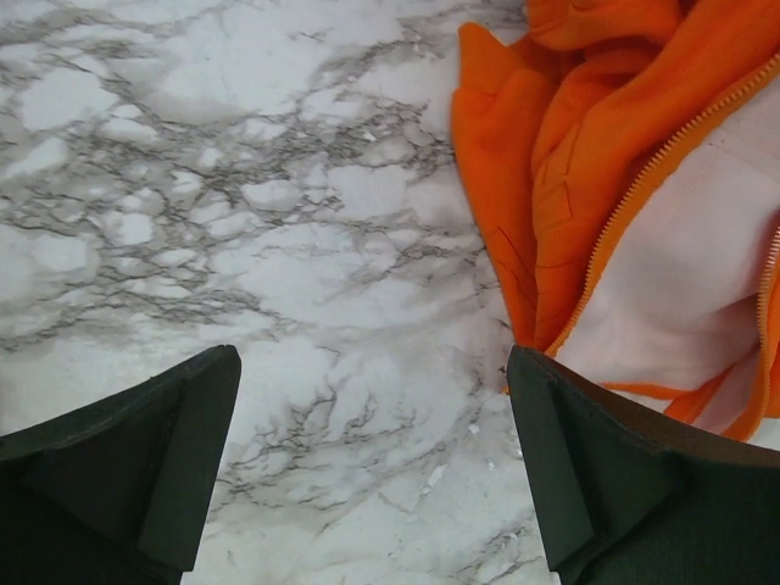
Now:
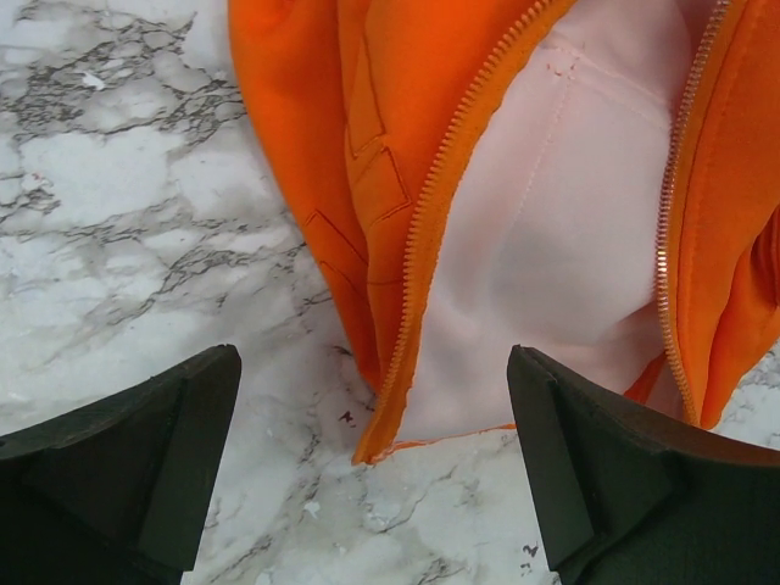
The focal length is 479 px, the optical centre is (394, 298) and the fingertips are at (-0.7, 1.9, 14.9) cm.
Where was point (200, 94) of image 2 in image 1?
[428, 148]
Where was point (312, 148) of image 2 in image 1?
[499, 185]
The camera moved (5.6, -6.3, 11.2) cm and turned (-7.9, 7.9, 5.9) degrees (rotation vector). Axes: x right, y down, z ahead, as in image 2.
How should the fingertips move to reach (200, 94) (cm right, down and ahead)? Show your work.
In image 1: (428, 148)
Lens distortion: small
With the camera's turn undone = (428, 148) rotated by (7.9, -7.9, -5.9) degrees = (342, 72)
Shift in x = 342 - 200 = 142 px
Pixels from centre = 342 - 394 = -52 px
Depth = (focal length * move right - pixels from centre * move ahead) / shift = (479 * 5.6 - (-52) * 11.2) / 142 = (2682.4 - (-582.4)) / 142 = 3264.8 / 142 = 23.0 cm
Right of the camera = (x - centre x) * depth / focal length = (200 - 394) * 23.0 / 479 = -9.3 cm
Down from the camera = (y - centre y) * depth / focal length = (94 - 298) * 23.0 / 479 = -9.8 cm
From the fingertips = (right, down, depth) - fingertips = (-9.3, -9.8, 23.0) - (-0.7, 1.9, 14.9) = (-8.6, -11.7, 8.1) cm
Between the fingers? no
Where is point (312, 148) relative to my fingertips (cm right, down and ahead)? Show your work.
In image 1: (499, 185)
Lens distortion: small
With the camera's turn undone = (499, 185) rotated by (7.9, -7.9, -5.9) degrees = (419, 108)
Shift in x = 419 - 312 = 107 px
Pixels from centre = 419 - 394 = 25 px
Depth = (focal length * move right - pixels from centre * move ahead) / shift = (479 * 5.6 - 25 * 11.2) / 107 = (2682.4 - 280) / 107 = 2402.4 / 107 = 22.5 cm
Right of the camera = (x - centre x) * depth / focal length = (312 - 394) * 22.5 / 479 = -3.9 cm
Down from the camera = (y - centre y) * depth / focal length = (148 - 298) * 22.5 / 479 = -7.0 cm
From the fingertips = (right, down, depth) - fingertips = (-3.9, -7.0, 22.5) - (-0.7, 1.9, 14.9) = (-3.2, -8.9, 7.6) cm
Between the fingers? no
